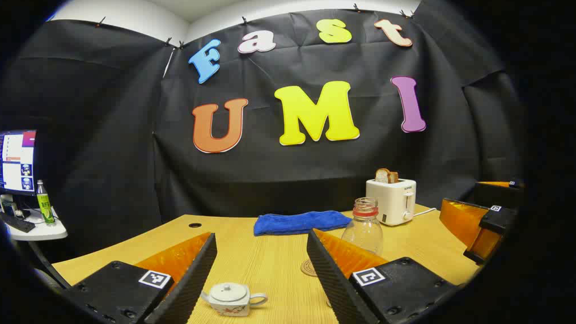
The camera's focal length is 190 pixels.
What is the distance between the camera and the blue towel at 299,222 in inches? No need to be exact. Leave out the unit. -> 23
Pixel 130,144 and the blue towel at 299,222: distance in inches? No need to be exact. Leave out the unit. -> 36
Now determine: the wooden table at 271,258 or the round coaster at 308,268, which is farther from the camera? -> wooden table
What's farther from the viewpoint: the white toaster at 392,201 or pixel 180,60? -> pixel 180,60
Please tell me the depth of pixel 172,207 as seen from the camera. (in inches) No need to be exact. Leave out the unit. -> 31
